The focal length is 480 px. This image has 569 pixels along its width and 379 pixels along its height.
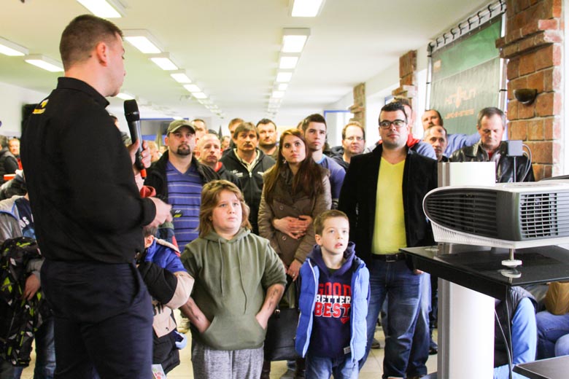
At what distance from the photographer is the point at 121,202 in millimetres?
1287

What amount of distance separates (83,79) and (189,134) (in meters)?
1.59

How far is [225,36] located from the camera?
5.60 metres

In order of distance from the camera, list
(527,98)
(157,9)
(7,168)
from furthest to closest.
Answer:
(7,168) → (157,9) → (527,98)

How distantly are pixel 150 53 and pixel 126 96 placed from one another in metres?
5.23

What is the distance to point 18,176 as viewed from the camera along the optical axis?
2770 millimetres

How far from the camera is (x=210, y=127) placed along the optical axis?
1792 centimetres

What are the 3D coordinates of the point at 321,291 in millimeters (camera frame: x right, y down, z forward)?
(160, 445, 2092)

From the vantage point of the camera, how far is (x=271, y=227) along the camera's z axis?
273 centimetres

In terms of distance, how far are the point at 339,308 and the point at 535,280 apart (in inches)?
50.9

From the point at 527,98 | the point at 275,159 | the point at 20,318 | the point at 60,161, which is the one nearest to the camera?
the point at 60,161

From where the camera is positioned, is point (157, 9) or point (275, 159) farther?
point (157, 9)

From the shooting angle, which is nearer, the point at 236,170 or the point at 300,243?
the point at 300,243

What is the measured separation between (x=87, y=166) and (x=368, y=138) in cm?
864

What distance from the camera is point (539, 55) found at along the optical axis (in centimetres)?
314

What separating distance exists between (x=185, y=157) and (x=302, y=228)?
0.89 metres

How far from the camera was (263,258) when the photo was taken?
2.15 meters

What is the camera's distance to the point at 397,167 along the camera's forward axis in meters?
2.35

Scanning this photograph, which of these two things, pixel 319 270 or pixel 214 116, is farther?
pixel 214 116

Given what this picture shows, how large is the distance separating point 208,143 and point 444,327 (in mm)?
2692

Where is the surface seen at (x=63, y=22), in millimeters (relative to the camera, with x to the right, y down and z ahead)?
(-2293, -1740, 5012)

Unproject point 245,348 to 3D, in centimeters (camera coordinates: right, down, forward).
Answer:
(-16, 66, 202)

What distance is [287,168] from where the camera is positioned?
2791mm
